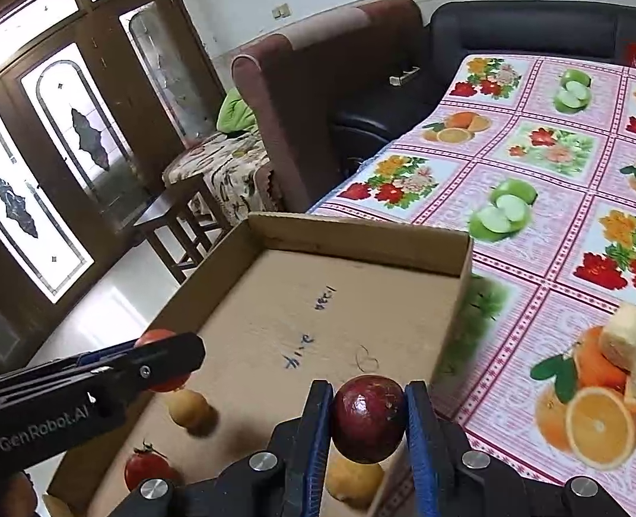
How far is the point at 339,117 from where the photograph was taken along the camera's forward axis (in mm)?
1353

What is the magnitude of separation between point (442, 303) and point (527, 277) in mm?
66

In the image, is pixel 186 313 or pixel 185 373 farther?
pixel 186 313

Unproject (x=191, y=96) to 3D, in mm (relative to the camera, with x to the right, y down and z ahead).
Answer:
(-1149, -1451, 2906)

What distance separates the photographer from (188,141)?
9.812 feet

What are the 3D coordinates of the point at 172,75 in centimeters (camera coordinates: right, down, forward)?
(-129.3, -160.3, 272.0)

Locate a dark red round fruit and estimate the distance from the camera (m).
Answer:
(369, 418), 0.099 m

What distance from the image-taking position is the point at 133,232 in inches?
111.57

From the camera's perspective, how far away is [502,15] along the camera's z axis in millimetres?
1105

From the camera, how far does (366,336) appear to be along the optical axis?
0.23 meters

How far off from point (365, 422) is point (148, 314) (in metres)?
2.17

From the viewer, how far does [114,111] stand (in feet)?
7.99

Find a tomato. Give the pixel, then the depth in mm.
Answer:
(147, 468), 174 mm

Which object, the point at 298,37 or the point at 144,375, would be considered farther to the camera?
the point at 298,37

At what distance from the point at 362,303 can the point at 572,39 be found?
1393 mm

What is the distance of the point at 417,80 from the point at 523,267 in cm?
143.0

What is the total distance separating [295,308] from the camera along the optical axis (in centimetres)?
27.1

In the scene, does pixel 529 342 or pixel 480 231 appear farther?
pixel 480 231

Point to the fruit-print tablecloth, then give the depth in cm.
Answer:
(617, 257), 20.0 cm

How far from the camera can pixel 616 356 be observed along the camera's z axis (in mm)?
146
